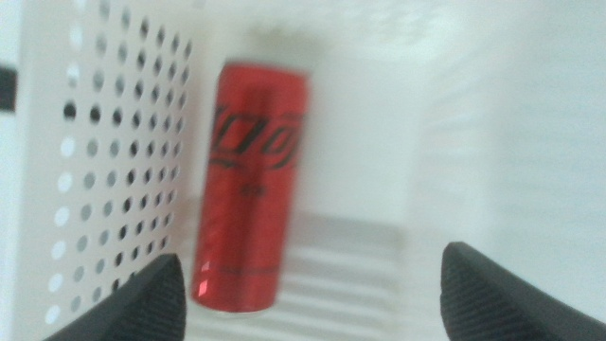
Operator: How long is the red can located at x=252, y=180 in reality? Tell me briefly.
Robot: 13.6 centimeters end to end.
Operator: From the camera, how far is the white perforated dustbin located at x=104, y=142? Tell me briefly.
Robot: Roughly 21.2 centimeters.
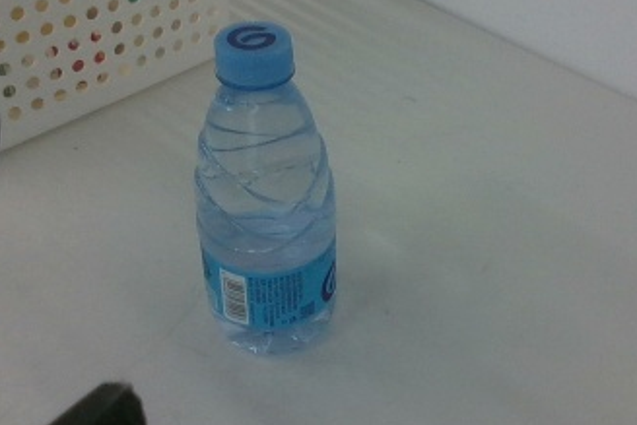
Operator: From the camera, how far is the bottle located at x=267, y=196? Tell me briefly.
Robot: Roughly 37.3 centimeters.
